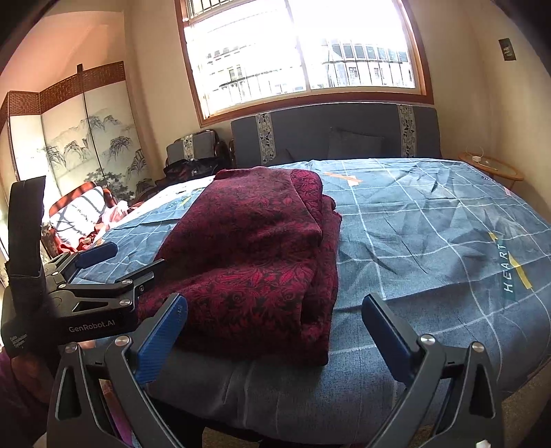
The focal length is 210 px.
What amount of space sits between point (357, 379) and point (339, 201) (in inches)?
13.71

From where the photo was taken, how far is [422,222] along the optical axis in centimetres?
30.4

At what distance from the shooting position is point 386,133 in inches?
46.05

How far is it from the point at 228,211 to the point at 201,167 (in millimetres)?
1141

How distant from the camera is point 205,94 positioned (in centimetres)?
162.0

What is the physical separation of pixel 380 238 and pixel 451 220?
164mm

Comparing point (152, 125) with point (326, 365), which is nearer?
point (326, 365)

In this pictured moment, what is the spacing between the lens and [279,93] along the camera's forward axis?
61.16 inches

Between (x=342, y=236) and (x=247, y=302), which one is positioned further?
(x=342, y=236)

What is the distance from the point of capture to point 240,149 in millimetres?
1575

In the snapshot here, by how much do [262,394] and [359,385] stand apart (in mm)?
81

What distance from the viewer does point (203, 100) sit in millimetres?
1627

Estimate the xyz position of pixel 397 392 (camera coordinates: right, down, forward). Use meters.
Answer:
(0.100, 0.130, 0.115)

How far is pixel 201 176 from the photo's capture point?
1.200m

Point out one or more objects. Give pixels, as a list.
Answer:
- painted folding screen (85, 148)
- small round table (492, 169)

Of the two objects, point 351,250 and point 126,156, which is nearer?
point 351,250

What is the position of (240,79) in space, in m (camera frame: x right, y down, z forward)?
(-0.318, -1.422, 1.554)

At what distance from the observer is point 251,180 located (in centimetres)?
31.8
